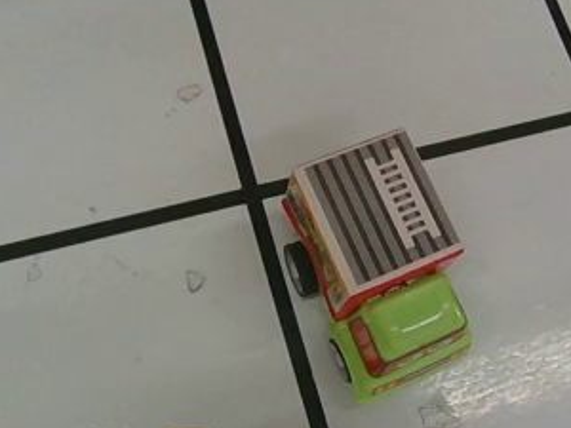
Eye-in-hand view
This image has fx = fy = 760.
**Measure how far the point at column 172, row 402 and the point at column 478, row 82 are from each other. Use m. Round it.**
approximately 0.11 m

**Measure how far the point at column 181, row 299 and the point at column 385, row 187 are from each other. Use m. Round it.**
approximately 0.06 m

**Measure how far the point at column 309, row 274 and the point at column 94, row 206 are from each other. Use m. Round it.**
approximately 0.05 m

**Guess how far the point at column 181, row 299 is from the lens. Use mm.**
approximately 178 mm

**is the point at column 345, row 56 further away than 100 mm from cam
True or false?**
true

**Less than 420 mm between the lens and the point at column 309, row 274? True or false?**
true

